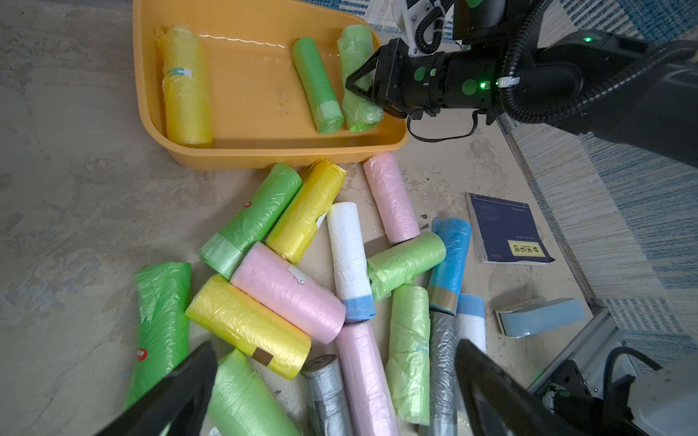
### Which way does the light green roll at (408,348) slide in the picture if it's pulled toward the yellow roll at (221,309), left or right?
left

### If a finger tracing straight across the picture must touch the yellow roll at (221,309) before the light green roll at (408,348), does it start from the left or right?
left

